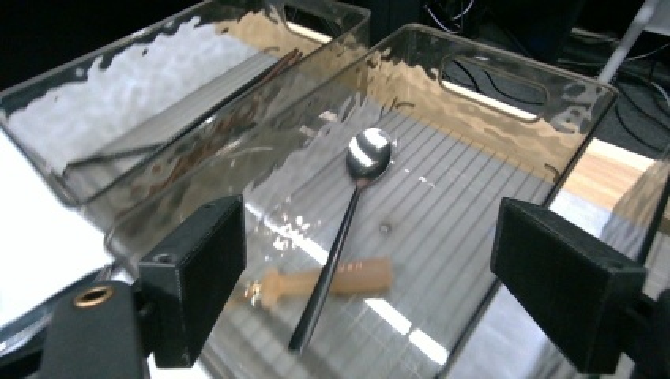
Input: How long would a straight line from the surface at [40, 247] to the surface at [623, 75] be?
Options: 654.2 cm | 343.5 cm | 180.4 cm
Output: 180.4 cm
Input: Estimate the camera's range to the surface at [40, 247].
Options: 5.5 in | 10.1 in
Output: 10.1 in
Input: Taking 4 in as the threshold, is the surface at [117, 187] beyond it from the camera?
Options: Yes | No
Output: Yes
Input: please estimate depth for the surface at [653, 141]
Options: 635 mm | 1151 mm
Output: 1151 mm
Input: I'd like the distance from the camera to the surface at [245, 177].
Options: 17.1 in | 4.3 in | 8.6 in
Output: 8.6 in
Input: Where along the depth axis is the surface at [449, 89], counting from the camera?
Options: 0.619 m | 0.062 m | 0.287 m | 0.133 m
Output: 0.287 m
